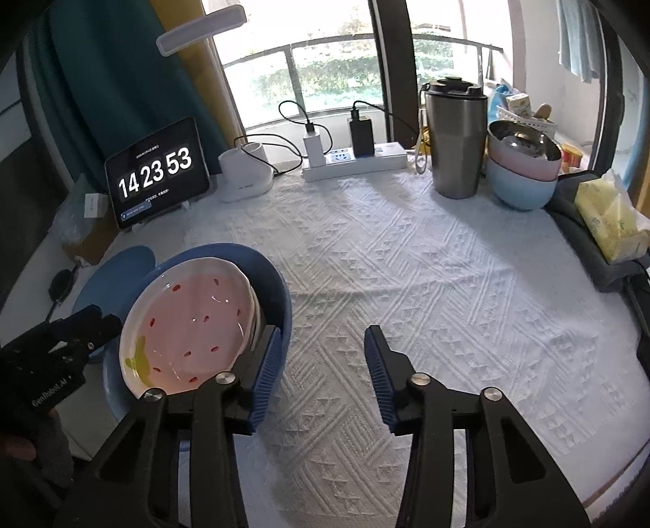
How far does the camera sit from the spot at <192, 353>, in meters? 0.174
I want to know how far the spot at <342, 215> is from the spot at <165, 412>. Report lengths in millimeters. 308
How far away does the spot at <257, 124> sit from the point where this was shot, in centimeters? 176.3
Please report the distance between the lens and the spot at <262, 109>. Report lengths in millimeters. 1686
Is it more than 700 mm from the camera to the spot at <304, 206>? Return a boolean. False
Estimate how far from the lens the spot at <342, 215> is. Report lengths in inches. 13.1
